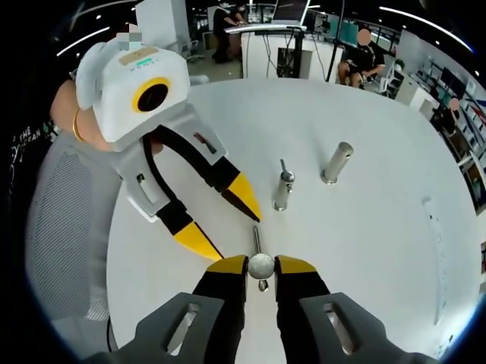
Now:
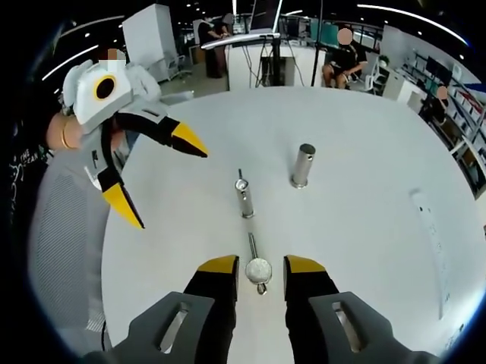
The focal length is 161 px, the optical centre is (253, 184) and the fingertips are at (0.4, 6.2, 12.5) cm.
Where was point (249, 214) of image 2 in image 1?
[282, 206]
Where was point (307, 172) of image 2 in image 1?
[339, 169]
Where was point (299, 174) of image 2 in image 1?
[332, 170]
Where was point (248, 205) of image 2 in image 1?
[285, 198]
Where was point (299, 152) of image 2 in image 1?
[337, 150]
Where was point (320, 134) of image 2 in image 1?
[343, 132]
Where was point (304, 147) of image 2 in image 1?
[342, 145]
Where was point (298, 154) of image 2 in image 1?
[336, 151]
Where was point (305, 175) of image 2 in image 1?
[337, 172]
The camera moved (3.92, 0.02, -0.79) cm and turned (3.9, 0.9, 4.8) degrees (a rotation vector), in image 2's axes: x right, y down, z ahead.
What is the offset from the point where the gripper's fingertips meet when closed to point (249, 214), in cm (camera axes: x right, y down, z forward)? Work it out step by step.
In image 1: (282, 206)
Lens distortion: small
Corrected for the turn = (282, 206) rotated by (-3.9, -0.9, -4.8) degrees = (282, 215)
Parallax in x = 282 - 249 = 33 px
Pixels from centre = 282 - 253 = 29 px
Depth = (focal length × move right - pixels from centre × move ahead) / parallax = (161 × 3.92 - 29 × (-0.79)) / 33 = (631.12 - (-22.91)) / 33 = 654.03 / 33 = 19.8 cm
Right of the camera = (x - centre x) × depth / focal length = (249 - 253) × 19.8 / 161 = -0.5 cm
Down from the camera = (y - centre y) × depth / focal length = (214 - 184) × 19.8 / 161 = 3.7 cm
Offset = (right, down, depth) - fingertips = (-0.5, 3.7, 19.8) - (0.4, 6.2, 12.5) = (-0.9, -2.5, 7.3) cm
Between the fingers? no
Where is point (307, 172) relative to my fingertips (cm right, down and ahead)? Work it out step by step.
In image 1: (339, 169)
Lens distortion: too large to triangulate
Depth ≈ 20.0 cm
Right of the camera ≈ 7.0 cm
Down from the camera ≈ -1.6 cm
Offset = (right, down, depth) - fingertips = (7.0, -1.6, 20.0) - (0.4, 6.2, 12.5) = (6.6, -7.8, 7.5) cm
Between the fingers? no
